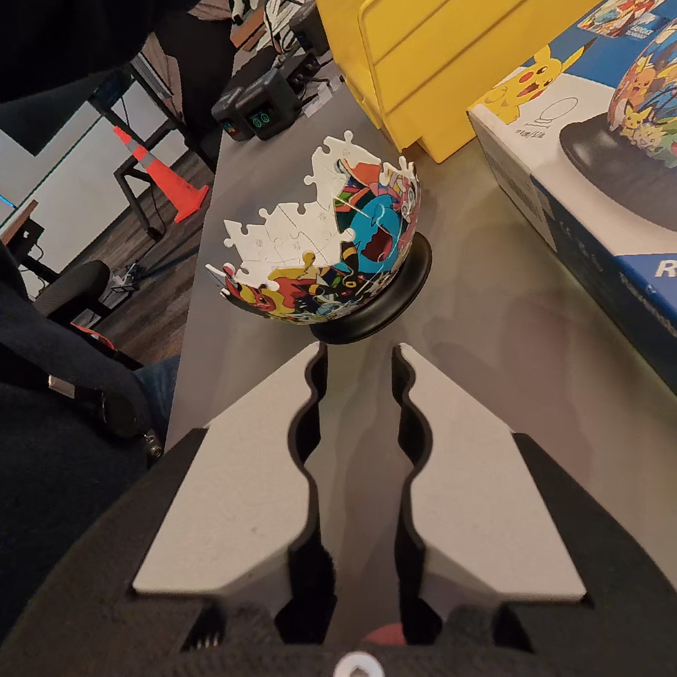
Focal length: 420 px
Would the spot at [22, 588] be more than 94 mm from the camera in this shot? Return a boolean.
true
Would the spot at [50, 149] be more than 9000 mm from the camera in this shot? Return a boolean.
false
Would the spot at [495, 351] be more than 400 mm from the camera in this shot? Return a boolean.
false
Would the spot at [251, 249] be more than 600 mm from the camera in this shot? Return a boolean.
false
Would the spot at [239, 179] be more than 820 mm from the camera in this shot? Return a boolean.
false
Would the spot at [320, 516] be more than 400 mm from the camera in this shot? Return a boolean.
false
